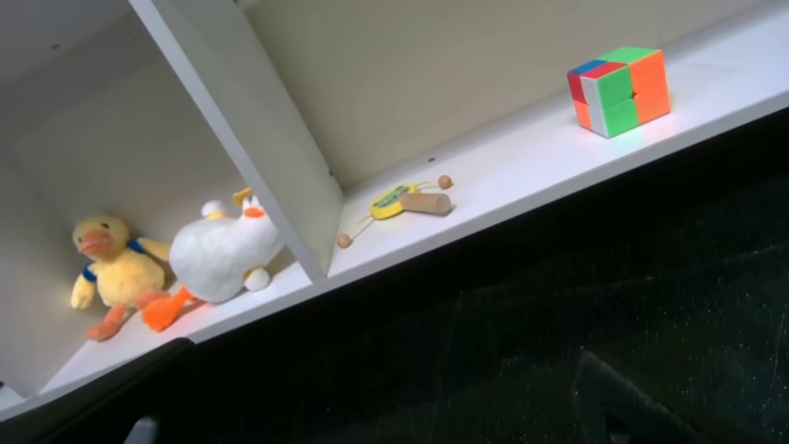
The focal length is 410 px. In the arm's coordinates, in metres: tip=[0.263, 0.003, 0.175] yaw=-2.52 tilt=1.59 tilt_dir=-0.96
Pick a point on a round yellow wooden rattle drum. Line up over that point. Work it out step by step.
Round yellow wooden rattle drum: pixel (401, 199)
Where the gripper would land: below the image
Gap right in the image ≈ -0.029 m
Gap up in the image ≈ 0.262 m
Image right, in the arm's axes = (cos(yaw), sin(yaw)) = (cos(-2.52), sin(-2.52)) = (-0.813, -0.582)
Image up, in the arm's axes = (-sin(yaw), cos(yaw)) = (0.582, -0.813)
Move = gap right × image right + gap up × image up = -0.029 × (-0.813, -0.582) + 0.262 × (0.582, -0.813) = (0.176, -0.196) m
Goal = tip + move = (0.263, 0.003) + (0.176, -0.196) = (0.439, -0.193) m
Distance to move = √(0.176² + (-0.196)²) = 0.263 m
Lined up to begin with (within 0.02 m)? 0.263 ≥ 0.02, so no
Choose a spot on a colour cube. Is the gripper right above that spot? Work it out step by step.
Colour cube: pixel (618, 82)
Where the gripper would land: below the image
Gap right in the image ≈ 0.161 m
Gap up in the image ≈ 0.242 m
Image right, in the arm's axes = (cos(yaw), sin(yaw)) = (cos(-2.52), sin(-2.52)) = (-0.813, -0.582)
Image up, in the arm's axes = (-sin(yaw), cos(yaw)) = (0.582, -0.813)
Move = gap right × image right + gap up × image up = 0.161 × (-0.813, -0.582) + 0.242 × (0.582, -0.813) = (0.010, -0.290) m
Goal = tip + move = (0.263, 0.003) + (0.010, -0.290) = (0.273, -0.287) m
Distance to move = √(0.010² + (-0.290)²) = 0.290 m
Lined up (within 0.02 m)? 0.290 ≥ 0.02, so no
